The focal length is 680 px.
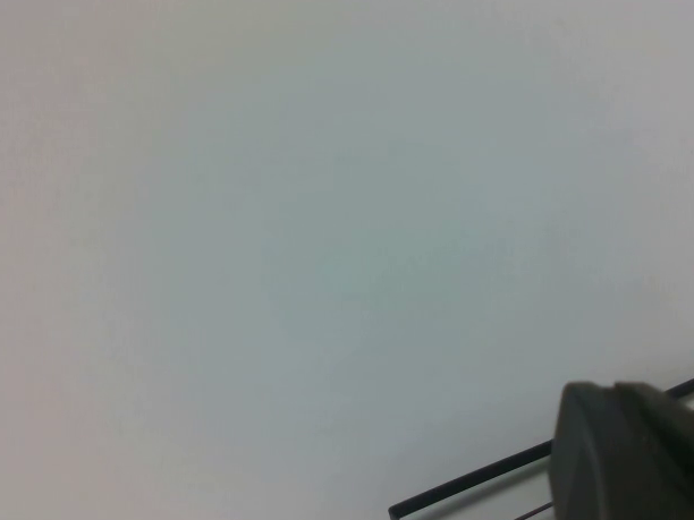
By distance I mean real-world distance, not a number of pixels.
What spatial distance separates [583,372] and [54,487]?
0.463m

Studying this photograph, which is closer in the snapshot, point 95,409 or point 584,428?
point 584,428

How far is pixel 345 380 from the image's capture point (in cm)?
57.7

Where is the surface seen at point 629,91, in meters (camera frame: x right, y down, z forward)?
(0.263, -0.158, 0.644)

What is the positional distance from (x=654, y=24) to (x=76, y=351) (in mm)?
587

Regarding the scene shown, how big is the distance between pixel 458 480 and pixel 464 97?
1.098ft

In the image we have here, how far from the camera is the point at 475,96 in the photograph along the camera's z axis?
59.6 cm

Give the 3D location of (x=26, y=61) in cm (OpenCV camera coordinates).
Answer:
(-23.1, -14.3, 49.9)

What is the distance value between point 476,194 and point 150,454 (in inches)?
13.59

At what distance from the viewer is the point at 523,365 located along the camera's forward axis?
0.623 meters

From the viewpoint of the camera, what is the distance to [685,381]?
2.239 ft

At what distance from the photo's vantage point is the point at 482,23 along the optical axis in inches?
23.37

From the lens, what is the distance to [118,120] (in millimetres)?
515

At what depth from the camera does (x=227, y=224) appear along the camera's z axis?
0.540 m

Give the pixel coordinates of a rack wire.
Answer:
[472, 478]

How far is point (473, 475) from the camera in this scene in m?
0.607

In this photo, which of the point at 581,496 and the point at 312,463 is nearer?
the point at 581,496
